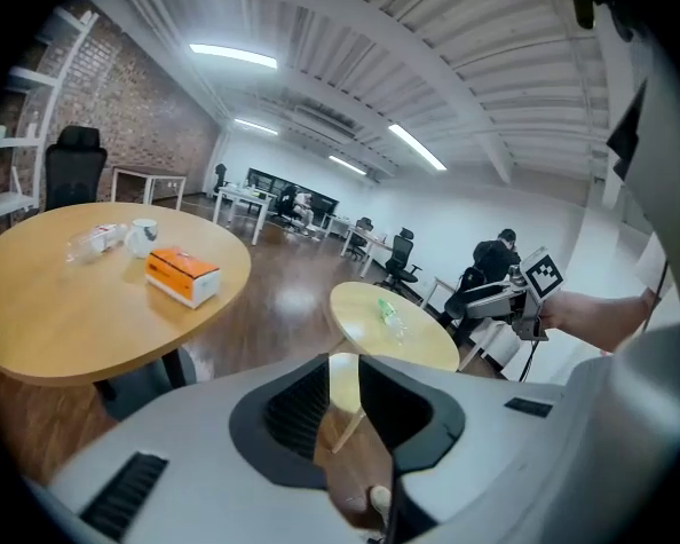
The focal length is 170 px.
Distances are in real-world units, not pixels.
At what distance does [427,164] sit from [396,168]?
1538 mm

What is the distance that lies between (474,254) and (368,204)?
4712mm

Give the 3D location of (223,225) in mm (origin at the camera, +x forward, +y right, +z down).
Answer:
(2952, -2271, -897)

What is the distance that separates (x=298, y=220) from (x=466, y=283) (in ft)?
15.325

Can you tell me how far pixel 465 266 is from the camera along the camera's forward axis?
2571 mm

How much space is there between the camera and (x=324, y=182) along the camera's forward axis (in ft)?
17.196

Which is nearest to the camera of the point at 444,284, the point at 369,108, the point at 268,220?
the point at 444,284

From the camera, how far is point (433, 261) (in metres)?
3.188

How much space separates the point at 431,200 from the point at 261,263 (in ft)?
11.829

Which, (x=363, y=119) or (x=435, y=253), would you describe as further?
(x=435, y=253)

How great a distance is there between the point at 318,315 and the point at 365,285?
0.950m

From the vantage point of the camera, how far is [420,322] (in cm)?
74.0

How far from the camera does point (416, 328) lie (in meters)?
0.675

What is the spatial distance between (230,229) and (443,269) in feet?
13.342

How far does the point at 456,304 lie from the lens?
4.998 feet

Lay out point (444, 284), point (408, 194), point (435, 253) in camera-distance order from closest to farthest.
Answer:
point (444, 284) < point (435, 253) < point (408, 194)

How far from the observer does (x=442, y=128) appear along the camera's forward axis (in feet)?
6.540

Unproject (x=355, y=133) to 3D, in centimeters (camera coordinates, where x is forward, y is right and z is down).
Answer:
(345.6, 35.7, -333.9)

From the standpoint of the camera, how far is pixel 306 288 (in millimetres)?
2129

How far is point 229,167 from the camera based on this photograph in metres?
4.420

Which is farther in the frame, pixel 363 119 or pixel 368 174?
pixel 368 174

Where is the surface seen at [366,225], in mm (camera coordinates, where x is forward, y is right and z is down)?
(4280, 685, -1202)

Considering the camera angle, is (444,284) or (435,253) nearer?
(444,284)
